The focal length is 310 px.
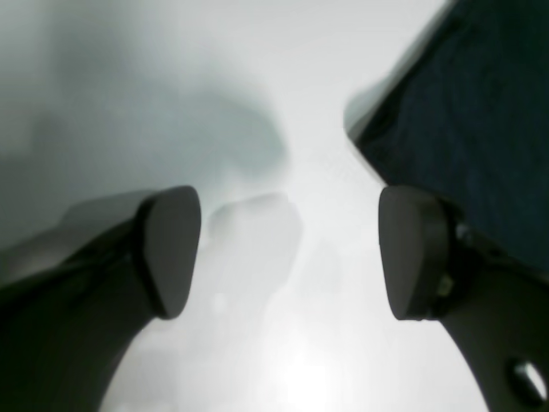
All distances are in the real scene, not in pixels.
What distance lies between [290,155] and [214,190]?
40 mm

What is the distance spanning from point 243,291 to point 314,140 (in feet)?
0.266

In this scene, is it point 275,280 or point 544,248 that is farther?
point 544,248

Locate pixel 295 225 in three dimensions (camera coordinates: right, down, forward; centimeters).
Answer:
(1.1, 1.0, 15.1)

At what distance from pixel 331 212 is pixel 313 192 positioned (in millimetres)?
14

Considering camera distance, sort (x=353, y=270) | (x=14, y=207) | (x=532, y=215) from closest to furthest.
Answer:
(x=14, y=207) → (x=353, y=270) → (x=532, y=215)

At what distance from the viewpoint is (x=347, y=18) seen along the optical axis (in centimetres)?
16.9

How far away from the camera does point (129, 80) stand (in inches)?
5.23

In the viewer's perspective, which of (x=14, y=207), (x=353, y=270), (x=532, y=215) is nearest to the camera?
(x=14, y=207)

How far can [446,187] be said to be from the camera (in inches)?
7.74

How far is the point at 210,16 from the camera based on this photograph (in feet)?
0.477

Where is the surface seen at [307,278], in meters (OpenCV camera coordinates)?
(0.016, 0.035, 0.151)

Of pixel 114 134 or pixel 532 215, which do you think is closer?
pixel 114 134

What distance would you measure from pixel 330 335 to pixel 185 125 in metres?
0.121

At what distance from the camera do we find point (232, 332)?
0.451 feet

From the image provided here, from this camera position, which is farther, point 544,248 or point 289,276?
point 544,248

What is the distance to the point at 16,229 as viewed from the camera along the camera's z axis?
0.117 m

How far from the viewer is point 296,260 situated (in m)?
0.150

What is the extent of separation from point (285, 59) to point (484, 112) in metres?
0.156

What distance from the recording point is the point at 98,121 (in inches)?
5.03

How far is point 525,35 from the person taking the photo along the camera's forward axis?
23.3cm

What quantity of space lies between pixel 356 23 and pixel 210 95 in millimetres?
96

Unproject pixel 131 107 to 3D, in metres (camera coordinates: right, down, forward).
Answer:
(-0.059, -0.041, 0.132)
